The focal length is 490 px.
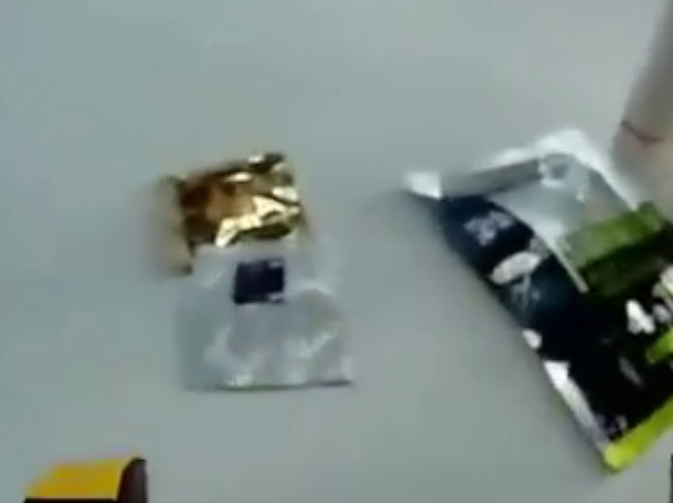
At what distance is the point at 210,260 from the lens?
8.01 inches

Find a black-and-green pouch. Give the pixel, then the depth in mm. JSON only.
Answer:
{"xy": [605, 292], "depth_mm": 186}

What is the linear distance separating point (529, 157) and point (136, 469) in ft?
0.774

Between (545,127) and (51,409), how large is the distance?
0.295 meters

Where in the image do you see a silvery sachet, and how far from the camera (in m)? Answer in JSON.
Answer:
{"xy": [265, 327], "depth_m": 0.183}

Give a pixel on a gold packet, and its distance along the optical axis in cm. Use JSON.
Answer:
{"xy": [240, 205], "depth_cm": 22.4}

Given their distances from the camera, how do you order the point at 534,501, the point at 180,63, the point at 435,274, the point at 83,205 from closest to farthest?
the point at 534,501
the point at 435,274
the point at 83,205
the point at 180,63

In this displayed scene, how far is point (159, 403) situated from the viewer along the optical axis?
0.162 m

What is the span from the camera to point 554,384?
163 mm

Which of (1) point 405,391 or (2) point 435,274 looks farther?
(2) point 435,274

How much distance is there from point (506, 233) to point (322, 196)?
0.086 metres

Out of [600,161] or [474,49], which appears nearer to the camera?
[600,161]

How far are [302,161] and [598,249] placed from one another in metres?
0.151

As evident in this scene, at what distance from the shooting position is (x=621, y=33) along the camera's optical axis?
1.279ft

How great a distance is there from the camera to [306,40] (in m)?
0.335

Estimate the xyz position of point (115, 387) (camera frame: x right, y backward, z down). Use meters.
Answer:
(-0.084, -0.166, 0.050)

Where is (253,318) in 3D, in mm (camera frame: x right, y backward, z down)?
(-32, -185, 26)

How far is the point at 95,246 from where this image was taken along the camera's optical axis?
8.22 inches

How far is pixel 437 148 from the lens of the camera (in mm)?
252

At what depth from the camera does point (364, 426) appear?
0.158 metres
